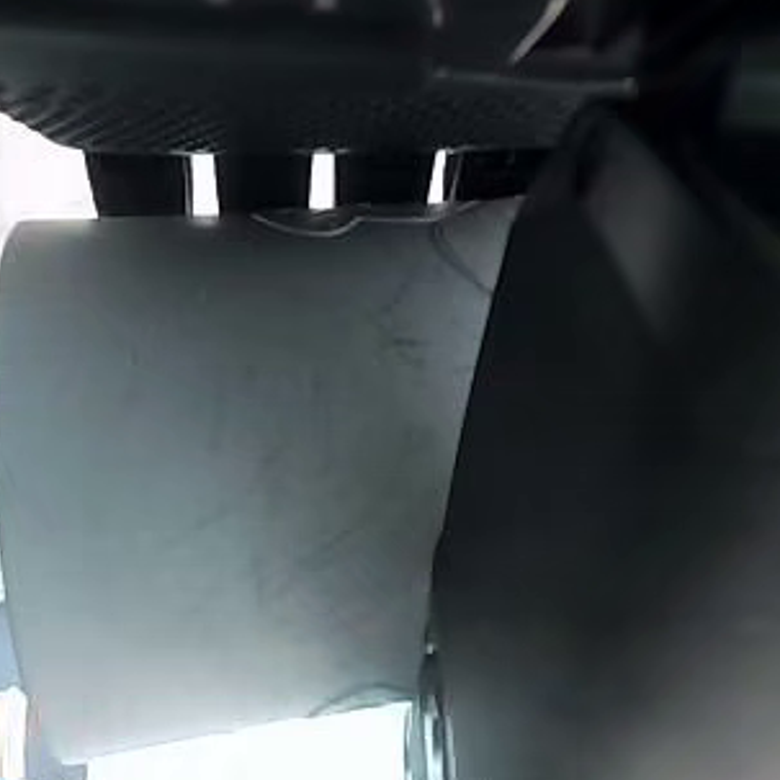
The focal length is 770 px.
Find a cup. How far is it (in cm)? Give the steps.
Location: (225, 482)
Endpoints: (249, 219), (273, 718)
Size in the image = √((273 - 249)² + (718 - 219)²) = 500 px
True size ≈ 6.0 cm
Distance from the camera = focal length × true size / size in the image = 770 × 6.0 / 500 = 9.2 cm
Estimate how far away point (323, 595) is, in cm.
8.4
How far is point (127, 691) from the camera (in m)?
0.085
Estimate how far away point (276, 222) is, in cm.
10.3
